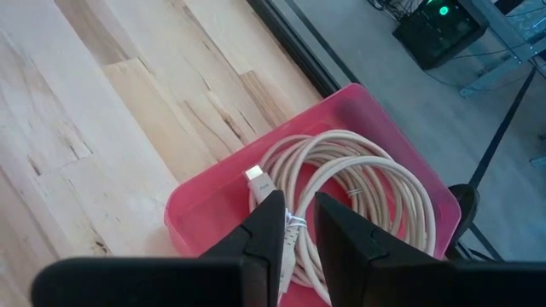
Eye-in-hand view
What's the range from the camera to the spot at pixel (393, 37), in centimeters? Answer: 243.0 cm
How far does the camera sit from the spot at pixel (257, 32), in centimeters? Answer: 37.1 cm
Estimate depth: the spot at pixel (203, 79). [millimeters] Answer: 302 mm
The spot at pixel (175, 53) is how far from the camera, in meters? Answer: 0.301 m
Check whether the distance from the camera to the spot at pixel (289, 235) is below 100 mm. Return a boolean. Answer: false
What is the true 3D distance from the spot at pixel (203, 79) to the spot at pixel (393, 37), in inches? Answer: 102.4 in
